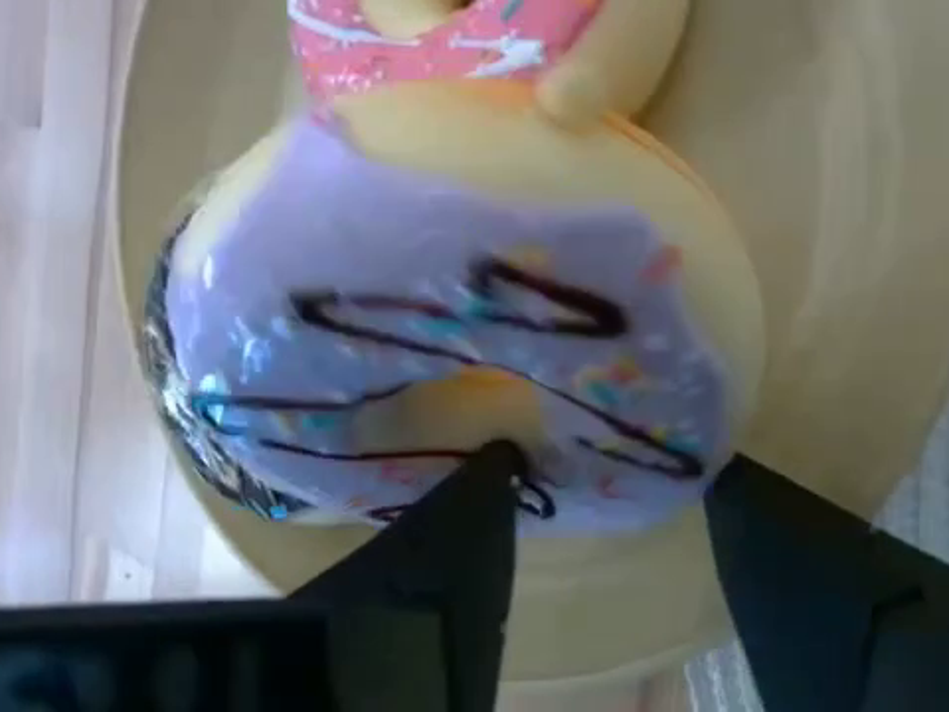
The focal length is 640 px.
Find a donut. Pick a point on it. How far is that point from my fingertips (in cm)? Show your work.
Where the fingertips would meet: at (620, 473), depth ≈ 11.0 cm
Donut: at (368, 42), depth ≈ 11.8 cm
Forward = object depth - fingertip depth = 11.8 - 11.0 = 0.8 cm
Right of the fingertips ≈ -4.6 cm
Down from the fingertips ≈ -7.8 cm
Straight-line distance = √(forward² + right² + down²) = √(0.8² + (-4.6)² + (-7.8)²) = 9.1 cm
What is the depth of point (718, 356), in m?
0.086
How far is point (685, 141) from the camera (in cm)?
12.2
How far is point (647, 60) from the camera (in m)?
0.110
